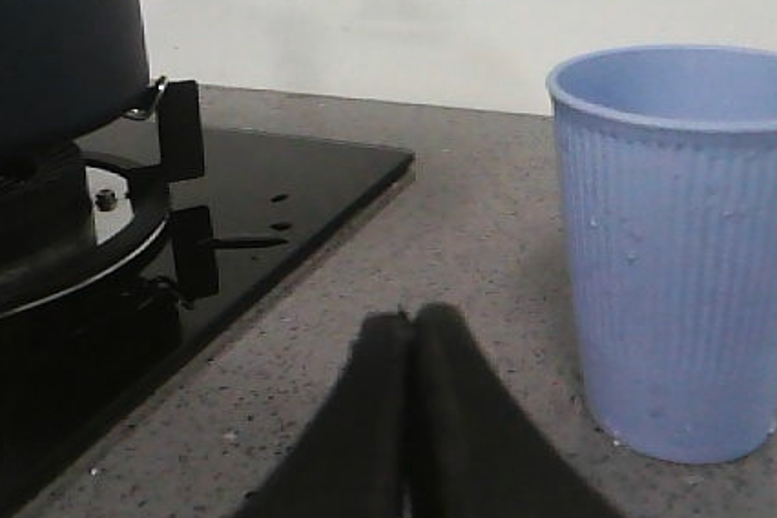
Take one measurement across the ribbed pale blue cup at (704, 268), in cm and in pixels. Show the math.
Real size: about 12.3 cm
Edges: (704, 46), (704, 462)
Apparent size = 462 - 46 = 416 px
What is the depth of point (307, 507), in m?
0.071
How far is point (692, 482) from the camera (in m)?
0.248
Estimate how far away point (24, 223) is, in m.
0.364
